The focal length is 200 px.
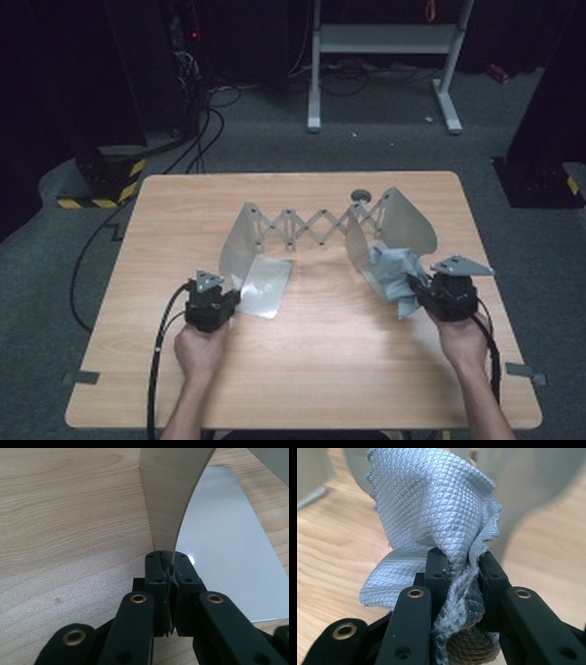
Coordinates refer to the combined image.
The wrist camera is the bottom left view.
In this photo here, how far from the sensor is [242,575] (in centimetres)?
12.3

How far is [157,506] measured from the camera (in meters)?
0.105

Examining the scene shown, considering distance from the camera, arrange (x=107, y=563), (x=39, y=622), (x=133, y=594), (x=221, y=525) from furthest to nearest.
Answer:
1. (x=221, y=525)
2. (x=107, y=563)
3. (x=39, y=622)
4. (x=133, y=594)

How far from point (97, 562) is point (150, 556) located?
3.6 cm

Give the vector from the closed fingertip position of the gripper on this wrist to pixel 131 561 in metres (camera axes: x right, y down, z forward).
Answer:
(-0.019, -0.004, 0.005)

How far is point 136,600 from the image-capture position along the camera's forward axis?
0.234ft

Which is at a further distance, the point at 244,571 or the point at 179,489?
the point at 244,571

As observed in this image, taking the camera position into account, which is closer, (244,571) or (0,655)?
(0,655)

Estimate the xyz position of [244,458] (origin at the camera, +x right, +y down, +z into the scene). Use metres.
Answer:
(0.101, -0.099, 0.196)

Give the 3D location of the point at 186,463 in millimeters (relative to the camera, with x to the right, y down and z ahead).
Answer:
(16, -34, 72)

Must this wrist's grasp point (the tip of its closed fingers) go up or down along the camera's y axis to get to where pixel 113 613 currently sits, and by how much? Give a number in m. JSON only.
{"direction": "down", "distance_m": 0.023}

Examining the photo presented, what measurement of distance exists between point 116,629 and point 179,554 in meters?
0.051

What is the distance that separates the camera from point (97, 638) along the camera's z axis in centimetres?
5.8

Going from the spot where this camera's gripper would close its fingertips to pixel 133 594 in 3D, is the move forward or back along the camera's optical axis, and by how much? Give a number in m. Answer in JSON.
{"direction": "back", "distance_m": 0.040}

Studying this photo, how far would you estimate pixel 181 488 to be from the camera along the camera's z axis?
0.252ft

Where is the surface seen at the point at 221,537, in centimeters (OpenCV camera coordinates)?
(5.4, -1.4, 13.7)

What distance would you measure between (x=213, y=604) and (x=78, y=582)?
72 millimetres

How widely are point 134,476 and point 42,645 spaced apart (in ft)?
0.433

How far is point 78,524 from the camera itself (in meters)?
0.127

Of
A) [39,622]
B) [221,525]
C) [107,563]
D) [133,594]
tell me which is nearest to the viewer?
[133,594]

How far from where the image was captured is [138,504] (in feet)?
0.469

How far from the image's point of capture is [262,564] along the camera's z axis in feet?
0.423

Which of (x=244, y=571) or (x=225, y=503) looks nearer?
(x=244, y=571)

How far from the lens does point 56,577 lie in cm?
10.6

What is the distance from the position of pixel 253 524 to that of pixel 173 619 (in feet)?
0.360

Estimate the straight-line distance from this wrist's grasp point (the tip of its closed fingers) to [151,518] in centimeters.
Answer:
3.5
